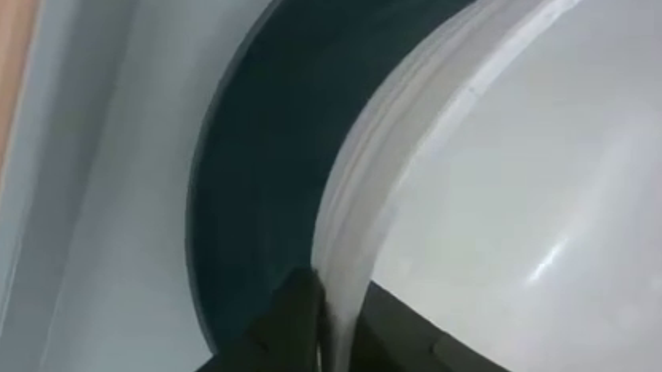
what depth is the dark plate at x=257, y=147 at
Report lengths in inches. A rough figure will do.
Roughly 6 inches.

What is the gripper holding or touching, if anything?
The gripper's black fingers appear to be gripping the rim of a shiny white round dish.

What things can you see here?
A shiny white round dish, a dark round dish, a pale flat surface and black gripper fingers.

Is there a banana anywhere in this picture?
No, there is no banana in view.

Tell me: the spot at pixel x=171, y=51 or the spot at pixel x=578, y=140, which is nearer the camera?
It's the spot at pixel x=578, y=140.

